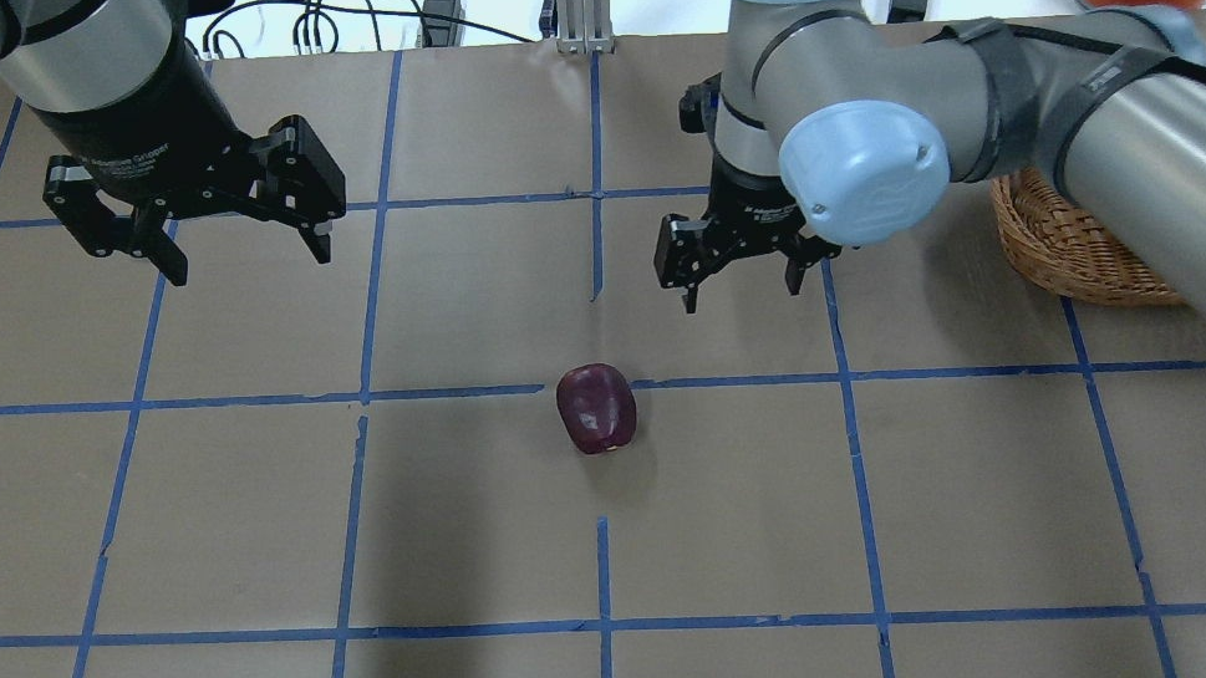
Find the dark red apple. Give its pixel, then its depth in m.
(595, 402), 0.802 m
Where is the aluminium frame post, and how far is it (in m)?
(584, 1), 0.995 m
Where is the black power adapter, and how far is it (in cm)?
(909, 0), 115.3 cm
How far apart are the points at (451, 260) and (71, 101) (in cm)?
58.9
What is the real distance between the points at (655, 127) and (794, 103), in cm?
58.3
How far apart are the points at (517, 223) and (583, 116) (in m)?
0.169
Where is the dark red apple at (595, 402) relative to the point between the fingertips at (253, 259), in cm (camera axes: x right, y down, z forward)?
22.0, 9.1, 25.4
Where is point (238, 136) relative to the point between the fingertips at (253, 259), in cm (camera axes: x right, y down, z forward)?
2.9, -4.8, -9.8
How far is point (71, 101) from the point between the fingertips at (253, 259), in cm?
18.1
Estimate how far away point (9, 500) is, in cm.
86.9
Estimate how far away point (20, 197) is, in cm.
103.3
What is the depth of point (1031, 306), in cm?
89.9
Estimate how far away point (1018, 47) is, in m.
0.447
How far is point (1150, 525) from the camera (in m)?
0.799
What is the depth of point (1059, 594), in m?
0.775
